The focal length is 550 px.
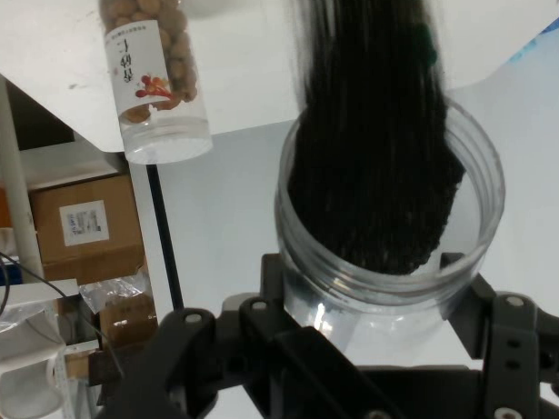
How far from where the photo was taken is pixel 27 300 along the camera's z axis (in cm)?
91.3

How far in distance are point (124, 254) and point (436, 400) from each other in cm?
124.0

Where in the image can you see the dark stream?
(368, 103)

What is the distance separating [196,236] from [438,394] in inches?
40.68

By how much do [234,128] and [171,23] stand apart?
433 millimetres

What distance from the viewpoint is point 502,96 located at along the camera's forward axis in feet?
3.513

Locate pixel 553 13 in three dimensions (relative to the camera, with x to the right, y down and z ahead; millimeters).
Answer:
(311, -224, 630)

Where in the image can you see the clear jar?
(464, 267)

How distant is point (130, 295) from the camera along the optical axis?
4.675ft

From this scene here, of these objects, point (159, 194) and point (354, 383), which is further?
point (159, 194)

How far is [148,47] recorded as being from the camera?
1.264 feet

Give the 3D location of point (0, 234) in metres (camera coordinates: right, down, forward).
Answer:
(-0.579, 0.053, 1.156)

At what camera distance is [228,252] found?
110.8cm

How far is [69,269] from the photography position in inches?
50.66

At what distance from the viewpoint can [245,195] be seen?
1.103 m

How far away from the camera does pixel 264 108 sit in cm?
75.6

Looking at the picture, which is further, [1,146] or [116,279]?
[116,279]

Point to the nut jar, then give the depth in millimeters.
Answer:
(155, 75), 383 millimeters

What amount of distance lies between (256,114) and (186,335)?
66.9 cm

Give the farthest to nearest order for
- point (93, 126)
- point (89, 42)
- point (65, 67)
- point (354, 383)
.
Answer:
point (93, 126)
point (65, 67)
point (89, 42)
point (354, 383)
